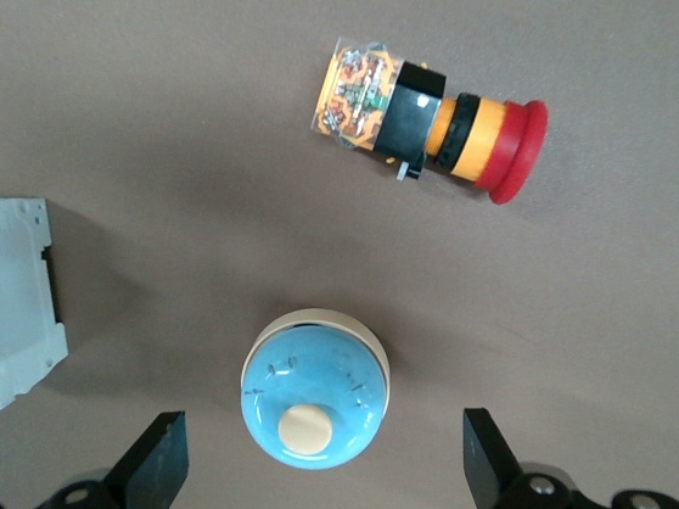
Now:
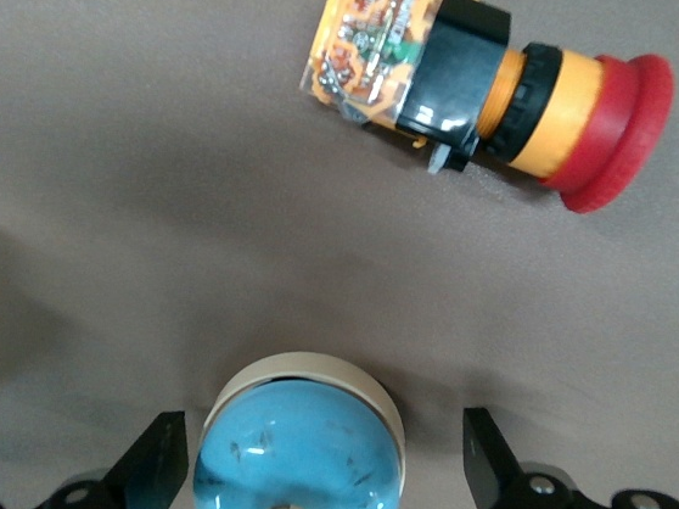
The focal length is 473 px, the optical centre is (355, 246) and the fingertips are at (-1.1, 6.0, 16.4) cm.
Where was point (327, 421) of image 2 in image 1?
[333, 350]
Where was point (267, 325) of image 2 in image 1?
[289, 289]
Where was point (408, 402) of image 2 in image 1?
[391, 342]
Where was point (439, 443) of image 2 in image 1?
[415, 375]
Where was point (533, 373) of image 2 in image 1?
[480, 320]
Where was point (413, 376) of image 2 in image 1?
[394, 324]
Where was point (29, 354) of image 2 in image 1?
[118, 315]
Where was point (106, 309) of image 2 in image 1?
[173, 281]
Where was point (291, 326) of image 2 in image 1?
[307, 290]
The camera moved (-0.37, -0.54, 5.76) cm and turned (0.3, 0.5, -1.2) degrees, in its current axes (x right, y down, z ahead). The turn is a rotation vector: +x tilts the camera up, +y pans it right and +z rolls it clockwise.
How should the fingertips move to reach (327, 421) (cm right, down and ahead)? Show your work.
Match in image 1: (333, 350)
Lens distortion: small
With the camera's turn undone = (333, 350) rotated by (-0.3, -0.5, 1.2) degrees = (327, 352)
Disparity in y = 352 - 421 = -69 px
Pixels from centre = 352 - 246 = 106 px
Depth = (focal length × move down - pixels from centre × move ahead) / disparity = (473 × (-0.54) - 106 × 5.76) / (-69) = (-255.42 - 610.56) / (-69) = -865.98 / (-69) = 12.6 cm
Right of the camera = (x - centre x) × depth / focal length = (327 - 355) × 12.6 / 473 = -0.7 cm
Down from the camera = (y - centre y) × depth / focal length = (421 - 246) × 12.6 / 473 = 4.7 cm
From the fingertips = (right, down, depth) - fingertips = (-0.7, 4.7, 12.6) - (-1.1, 6.0, 16.4) = (0.4, -1.3, -3.8) cm
Between the fingers? maybe
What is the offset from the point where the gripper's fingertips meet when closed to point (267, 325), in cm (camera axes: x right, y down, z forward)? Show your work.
Match in image 1: (289, 289)
Lens distortion: small
With the camera's turn undone = (289, 289) rotated by (-0.3, -0.5, 1.2) degrees = (284, 290)
Disparity in y = 290 - 325 = -35 px
Pixels from centre = 290 - 246 = 44 px
Depth = (focal length × move down - pixels from centre × move ahead) / disparity = (473 × (-0.54) - 44 × 5.76) / (-35) = (-255.42 - 253.44) / (-35) = -508.86 / (-35) = 14.5 cm
Right of the camera = (x - centre x) × depth / focal length = (267 - 355) × 14.5 / 473 = -2.7 cm
Down from the camera = (y - centre y) × depth / focal length = (325 - 246) × 14.5 / 473 = 2.4 cm
From the fingertips = (right, down, depth) - fingertips = (-2.7, 2.4, 14.5) - (-1.1, 6.0, 16.4) = (-1.6, -3.6, -1.9) cm
Between the fingers? no
